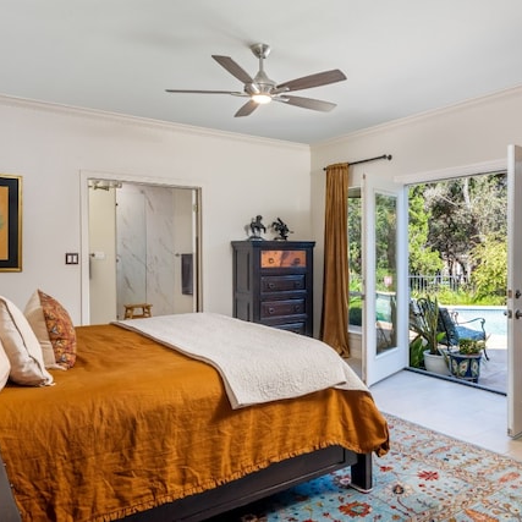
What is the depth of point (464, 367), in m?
4.85
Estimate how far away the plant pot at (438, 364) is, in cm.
503.9
